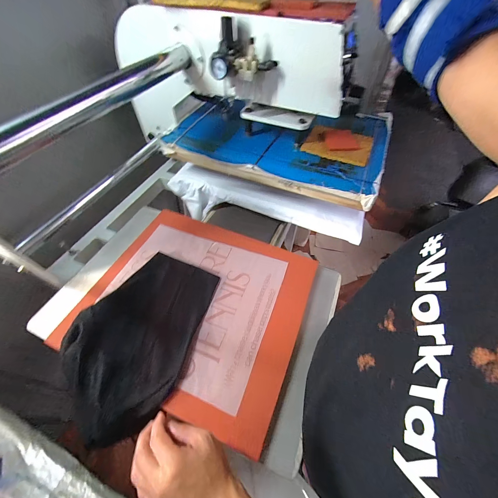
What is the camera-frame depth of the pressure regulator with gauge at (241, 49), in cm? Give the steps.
Opposite edges: (209, 63), (278, 63)
True span across the line of sight ≈ 14.6 cm
Apparent span = 278 - 209 = 69 px
Focal length ≈ 230 px
Distance = focal length * true span / apparent span = 230 * 14.6 / 69 = 48.7 cm
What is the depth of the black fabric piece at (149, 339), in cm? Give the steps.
Opposite edges: (179, 260), (86, 447)
True span across the line of sight ≈ 41.2 cm
Apparent span = sqrt((179 - 86)^2 + (447 - 260)^2) = 209 px
Distance = focal length * true span / apparent span = 230 * 41.2 / 209 = 45.3 cm
